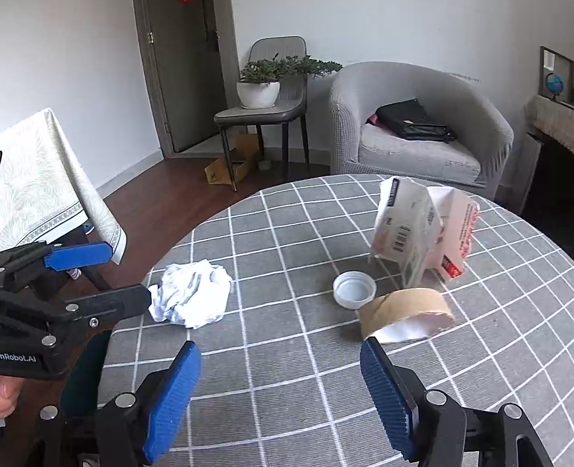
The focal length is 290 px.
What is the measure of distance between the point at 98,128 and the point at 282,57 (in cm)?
134.2

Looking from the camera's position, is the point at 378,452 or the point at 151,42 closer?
the point at 378,452

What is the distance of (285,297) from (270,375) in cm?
6.5

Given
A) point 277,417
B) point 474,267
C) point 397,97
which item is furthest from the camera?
point 397,97

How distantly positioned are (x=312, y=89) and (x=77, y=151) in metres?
1.560

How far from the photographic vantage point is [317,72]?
1.257m

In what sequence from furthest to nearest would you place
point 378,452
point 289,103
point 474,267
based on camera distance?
point 289,103
point 474,267
point 378,452

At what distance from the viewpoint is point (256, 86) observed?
126.4 centimetres

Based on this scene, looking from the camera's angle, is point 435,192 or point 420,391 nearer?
point 420,391

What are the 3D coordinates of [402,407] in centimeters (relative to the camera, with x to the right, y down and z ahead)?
(3.4, 4.9, 6.6)

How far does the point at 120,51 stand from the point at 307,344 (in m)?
2.375

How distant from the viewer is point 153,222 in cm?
137.5

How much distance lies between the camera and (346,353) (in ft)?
0.545

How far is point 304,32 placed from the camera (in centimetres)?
132.0

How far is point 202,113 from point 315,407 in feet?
9.085

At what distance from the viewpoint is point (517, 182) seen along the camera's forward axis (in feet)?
3.826

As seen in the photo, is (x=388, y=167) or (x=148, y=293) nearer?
(x=148, y=293)

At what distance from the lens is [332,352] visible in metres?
0.168

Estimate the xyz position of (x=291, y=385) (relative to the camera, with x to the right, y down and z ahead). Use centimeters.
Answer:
(0.3, 8.9, 15.1)

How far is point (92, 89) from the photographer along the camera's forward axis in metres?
1.458

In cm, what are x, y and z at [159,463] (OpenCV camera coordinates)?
(-7.1, 12.5, 10.7)

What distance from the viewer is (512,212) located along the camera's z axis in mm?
1207

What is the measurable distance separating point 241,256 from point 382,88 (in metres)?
1.322
